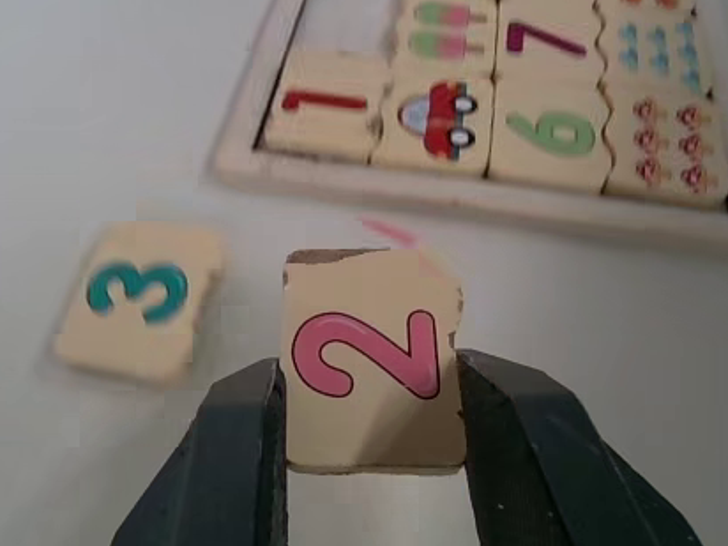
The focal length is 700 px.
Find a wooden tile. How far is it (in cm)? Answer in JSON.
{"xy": [370, 318], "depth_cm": 10.1}
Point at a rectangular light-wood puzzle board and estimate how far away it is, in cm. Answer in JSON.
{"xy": [479, 48], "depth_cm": 18.5}
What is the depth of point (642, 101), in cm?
17.4
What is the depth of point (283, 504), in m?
0.08
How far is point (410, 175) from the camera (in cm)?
16.2
